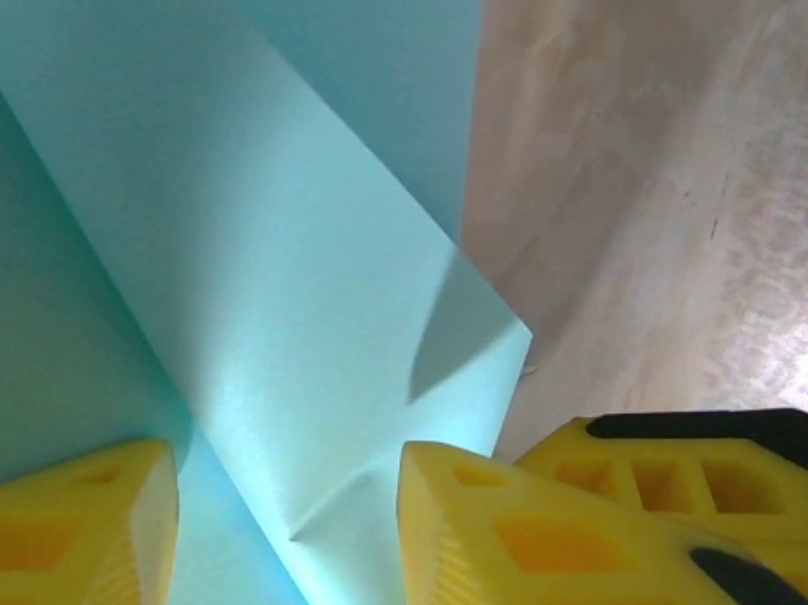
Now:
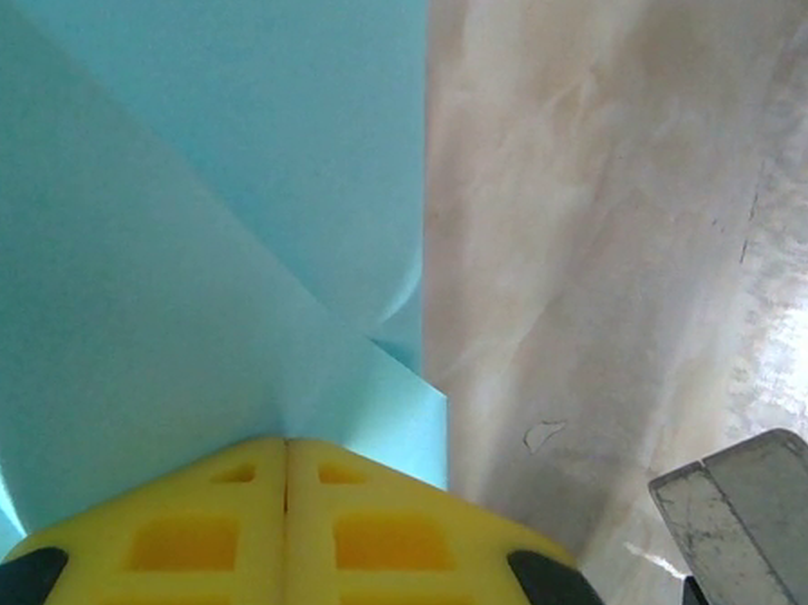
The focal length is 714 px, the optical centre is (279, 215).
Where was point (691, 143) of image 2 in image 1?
[666, 112]
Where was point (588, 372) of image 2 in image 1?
[561, 320]
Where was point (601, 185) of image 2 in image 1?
[579, 137]
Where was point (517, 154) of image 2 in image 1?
[502, 93]
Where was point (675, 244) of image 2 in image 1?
[648, 209]
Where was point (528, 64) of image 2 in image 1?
[515, 7]
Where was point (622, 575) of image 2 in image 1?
hidden
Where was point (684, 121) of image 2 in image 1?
[660, 89]
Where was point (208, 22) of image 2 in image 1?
out of view
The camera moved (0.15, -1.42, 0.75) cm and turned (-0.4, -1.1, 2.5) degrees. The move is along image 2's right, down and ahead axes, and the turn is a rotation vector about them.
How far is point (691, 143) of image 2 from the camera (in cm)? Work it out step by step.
Match in image 1: (666, 112)
Lens distortion: small
Without the rotation = (666, 112) rotated by (0.4, 1.1, -2.5) degrees = (679, 88)
Disparity in y = 88 − 143 = -55 px
Pixels from centre = 88 − 215 = -127 px
Depth = (focal length × move down − pixels from centre × move ahead) ÷ disparity = (714 × (-1.42) − (-127) × 0.75) ÷ (-55) = (-1013.88 − (-95.25)) ÷ (-55) = -918.63 ÷ (-55) = 16.7 cm
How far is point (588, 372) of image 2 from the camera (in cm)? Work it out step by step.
Match in image 1: (561, 320)
Lens distortion: small
Without the rotation = (561, 320) rotated by (0.4, 1.1, -2.5) degrees = (581, 303)
Disparity in y = 303 − 372 = -69 px
Pixels from centre = 303 − 215 = 88 px
Depth = (focal length × move down − pixels from centre × move ahead) ÷ disparity = (714 × (-1.42) − 88 × 0.75) ÷ (-69) = (-1013.88 − 66) ÷ (-69) = -1079.88 ÷ (-69) = 15.7 cm
